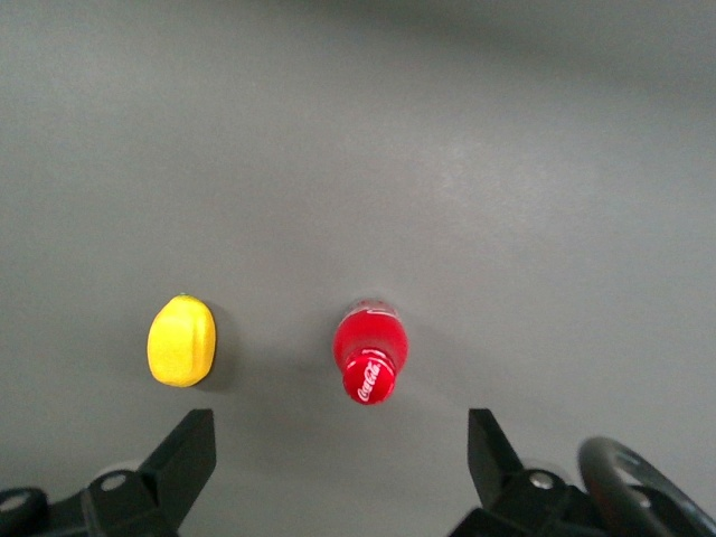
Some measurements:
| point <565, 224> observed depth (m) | 0.391 |
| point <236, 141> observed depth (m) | 0.391 |
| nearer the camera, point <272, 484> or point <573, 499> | point <573, 499> |
